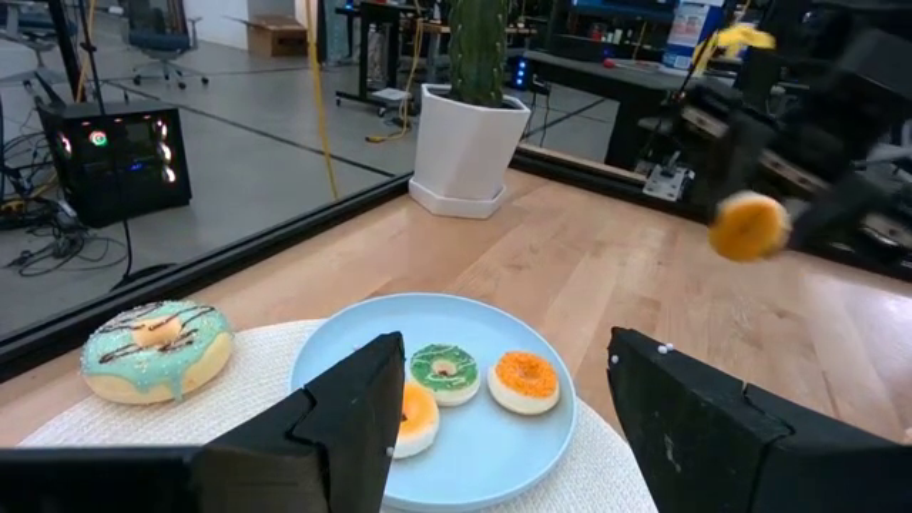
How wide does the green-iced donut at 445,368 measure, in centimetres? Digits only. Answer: 4.9
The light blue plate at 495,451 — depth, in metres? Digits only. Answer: 0.285
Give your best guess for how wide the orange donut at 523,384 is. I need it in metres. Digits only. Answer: 0.047
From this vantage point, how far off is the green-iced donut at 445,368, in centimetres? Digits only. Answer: 31.9
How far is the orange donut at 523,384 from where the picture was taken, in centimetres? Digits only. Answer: 30.9
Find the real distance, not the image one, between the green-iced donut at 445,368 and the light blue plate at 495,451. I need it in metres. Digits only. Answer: 0.064
